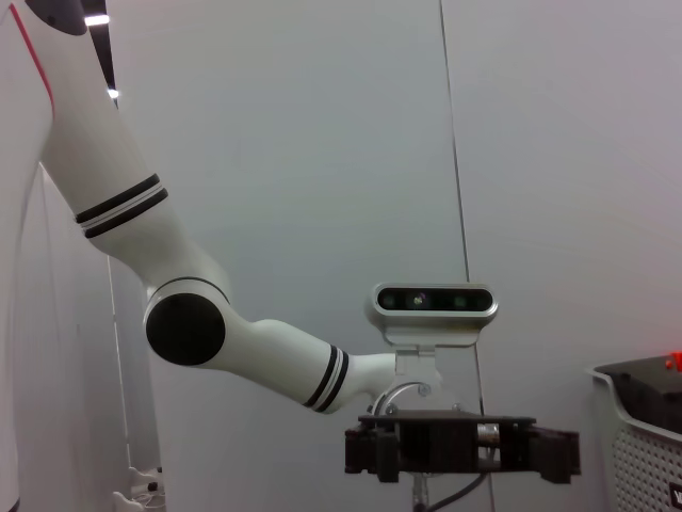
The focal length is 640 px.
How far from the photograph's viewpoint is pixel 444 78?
771 millimetres

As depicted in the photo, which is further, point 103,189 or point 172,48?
point 172,48

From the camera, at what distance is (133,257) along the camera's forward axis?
487mm

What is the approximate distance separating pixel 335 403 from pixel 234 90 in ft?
1.382

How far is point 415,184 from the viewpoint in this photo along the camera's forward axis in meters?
0.771

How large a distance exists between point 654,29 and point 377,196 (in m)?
0.377

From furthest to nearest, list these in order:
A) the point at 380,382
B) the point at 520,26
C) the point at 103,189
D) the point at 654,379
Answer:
1. the point at 520,26
2. the point at 654,379
3. the point at 380,382
4. the point at 103,189

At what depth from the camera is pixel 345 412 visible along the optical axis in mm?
762

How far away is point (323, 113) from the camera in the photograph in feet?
2.542

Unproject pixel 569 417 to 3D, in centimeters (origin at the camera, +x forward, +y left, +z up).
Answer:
(76.0, -25.9, -18.6)

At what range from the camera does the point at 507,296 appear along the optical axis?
0.765 metres

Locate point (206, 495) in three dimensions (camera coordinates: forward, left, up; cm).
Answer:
(76.5, 16.7, -27.9)

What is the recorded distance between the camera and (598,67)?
30.10 inches

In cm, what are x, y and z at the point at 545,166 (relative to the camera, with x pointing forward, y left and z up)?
(76.7, -23.3, 10.8)

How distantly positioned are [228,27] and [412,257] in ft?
1.159

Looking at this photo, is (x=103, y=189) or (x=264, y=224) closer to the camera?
(x=103, y=189)

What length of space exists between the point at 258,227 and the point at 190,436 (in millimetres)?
260

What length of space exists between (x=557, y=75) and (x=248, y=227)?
40.8cm

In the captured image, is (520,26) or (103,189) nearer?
(103,189)

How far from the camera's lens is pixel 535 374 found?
30.00 inches

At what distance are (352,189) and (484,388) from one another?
28.3 centimetres

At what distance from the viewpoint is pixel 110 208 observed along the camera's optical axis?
0.464 meters

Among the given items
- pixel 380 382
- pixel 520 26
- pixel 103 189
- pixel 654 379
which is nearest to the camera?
pixel 103 189
